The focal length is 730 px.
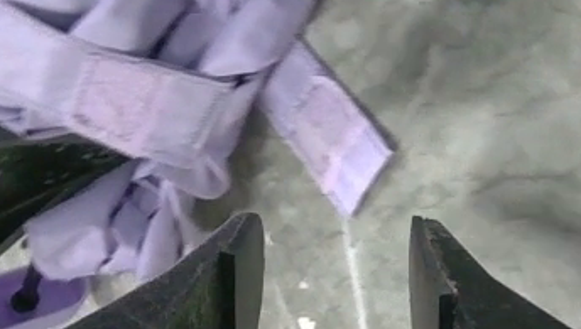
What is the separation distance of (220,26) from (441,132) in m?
0.06

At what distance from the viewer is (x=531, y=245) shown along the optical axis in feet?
0.48

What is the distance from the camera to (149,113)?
177 millimetres

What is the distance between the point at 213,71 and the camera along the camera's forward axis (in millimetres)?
170

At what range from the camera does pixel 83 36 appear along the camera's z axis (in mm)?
158

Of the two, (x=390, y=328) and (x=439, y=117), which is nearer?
(x=439, y=117)

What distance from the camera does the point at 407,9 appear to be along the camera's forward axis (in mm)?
151

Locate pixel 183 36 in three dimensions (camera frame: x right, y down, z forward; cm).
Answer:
(-2.4, -2.9, 16.7)

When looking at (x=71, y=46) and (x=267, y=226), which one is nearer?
(x=71, y=46)

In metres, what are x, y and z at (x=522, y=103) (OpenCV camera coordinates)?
(0.045, -0.012, 0.137)

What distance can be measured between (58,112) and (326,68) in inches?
2.52

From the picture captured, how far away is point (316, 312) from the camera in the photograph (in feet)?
0.72

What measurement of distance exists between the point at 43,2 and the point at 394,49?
0.243 ft

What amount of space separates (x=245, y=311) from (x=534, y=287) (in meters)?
0.06

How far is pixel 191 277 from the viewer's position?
0.361 ft

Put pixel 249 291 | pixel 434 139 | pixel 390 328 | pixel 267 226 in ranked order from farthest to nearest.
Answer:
pixel 267 226 > pixel 390 328 > pixel 434 139 > pixel 249 291

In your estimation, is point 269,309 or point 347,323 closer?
point 347,323

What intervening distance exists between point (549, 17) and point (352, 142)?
0.07m

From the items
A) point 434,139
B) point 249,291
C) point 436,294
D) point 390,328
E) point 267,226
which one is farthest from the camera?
point 267,226

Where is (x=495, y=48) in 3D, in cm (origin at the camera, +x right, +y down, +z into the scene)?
(4.0, -2.2, 13.8)

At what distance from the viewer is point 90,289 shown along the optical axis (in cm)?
33.0

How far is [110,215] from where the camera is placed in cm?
21.1

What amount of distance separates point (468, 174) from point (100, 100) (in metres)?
0.09
